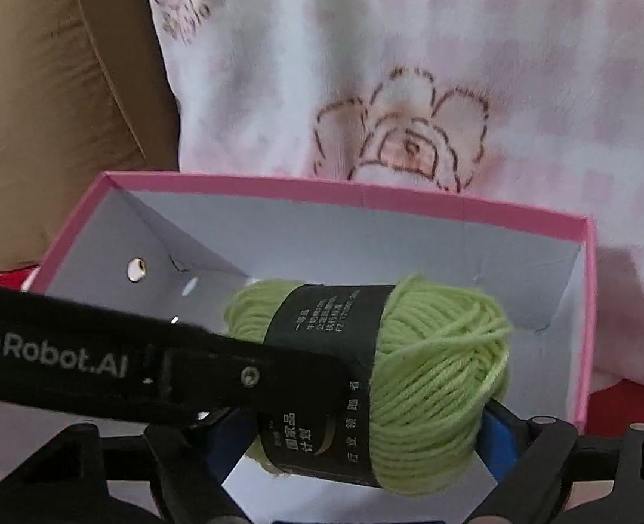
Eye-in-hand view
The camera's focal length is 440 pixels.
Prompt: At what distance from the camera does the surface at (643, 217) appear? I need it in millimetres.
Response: Looks like 166 mm.

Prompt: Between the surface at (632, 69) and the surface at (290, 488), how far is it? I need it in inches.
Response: Close to 10.6 in.

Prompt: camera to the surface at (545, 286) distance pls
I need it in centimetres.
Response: Close to 19.8 cm.

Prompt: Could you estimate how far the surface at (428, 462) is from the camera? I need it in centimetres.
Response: I'd say 10.0 cm.

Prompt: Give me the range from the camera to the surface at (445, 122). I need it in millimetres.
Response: 205 mm.

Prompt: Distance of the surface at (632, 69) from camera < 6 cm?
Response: no

